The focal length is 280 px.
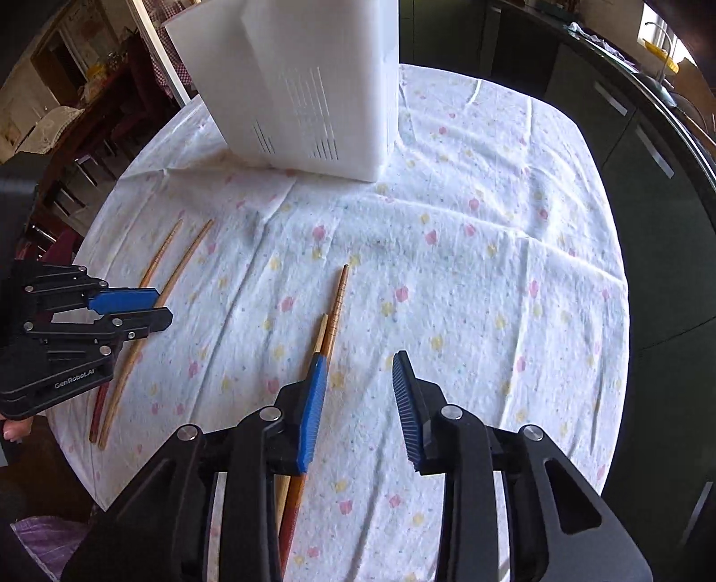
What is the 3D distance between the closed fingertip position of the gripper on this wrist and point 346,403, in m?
0.026

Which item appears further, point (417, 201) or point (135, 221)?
point (135, 221)

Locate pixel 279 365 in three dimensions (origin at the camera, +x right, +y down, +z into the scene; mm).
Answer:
(-44, 40, 153)

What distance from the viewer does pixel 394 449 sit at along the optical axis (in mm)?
130

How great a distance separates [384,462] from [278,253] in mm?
145

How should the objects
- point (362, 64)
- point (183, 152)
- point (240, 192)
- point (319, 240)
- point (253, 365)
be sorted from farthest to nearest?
point (183, 152) > point (240, 192) > point (319, 240) > point (253, 365) > point (362, 64)

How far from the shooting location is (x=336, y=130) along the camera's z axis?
0.153 metres

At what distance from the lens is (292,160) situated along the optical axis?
194mm

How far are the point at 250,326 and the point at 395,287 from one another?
9.2cm

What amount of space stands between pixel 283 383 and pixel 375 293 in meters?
0.075

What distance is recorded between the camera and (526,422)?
0.124m

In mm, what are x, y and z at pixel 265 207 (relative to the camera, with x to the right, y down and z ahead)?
(-69, -67, 195)

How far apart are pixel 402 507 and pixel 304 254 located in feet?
0.540

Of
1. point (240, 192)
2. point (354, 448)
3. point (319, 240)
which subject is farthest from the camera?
point (240, 192)

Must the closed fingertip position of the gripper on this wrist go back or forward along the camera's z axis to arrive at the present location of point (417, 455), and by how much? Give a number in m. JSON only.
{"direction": "back", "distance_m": 0.067}

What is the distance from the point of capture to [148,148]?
0.279m

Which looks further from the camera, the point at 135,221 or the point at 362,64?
the point at 135,221

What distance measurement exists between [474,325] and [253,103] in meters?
0.201

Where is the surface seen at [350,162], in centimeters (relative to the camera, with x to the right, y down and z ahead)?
(-0.3, -9.4, 17.8)

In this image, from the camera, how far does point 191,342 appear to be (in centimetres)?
16.3

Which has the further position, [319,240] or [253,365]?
[319,240]

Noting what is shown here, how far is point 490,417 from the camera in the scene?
5.10 inches

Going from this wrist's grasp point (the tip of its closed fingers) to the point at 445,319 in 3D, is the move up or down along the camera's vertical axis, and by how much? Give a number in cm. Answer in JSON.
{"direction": "up", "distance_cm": 2.3}

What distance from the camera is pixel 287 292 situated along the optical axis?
168 mm

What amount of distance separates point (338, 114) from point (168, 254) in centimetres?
17.5

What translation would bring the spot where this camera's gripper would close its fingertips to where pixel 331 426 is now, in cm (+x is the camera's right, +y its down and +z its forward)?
(-1.4, 3.4, 0.9)

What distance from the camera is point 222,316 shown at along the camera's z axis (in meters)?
0.167
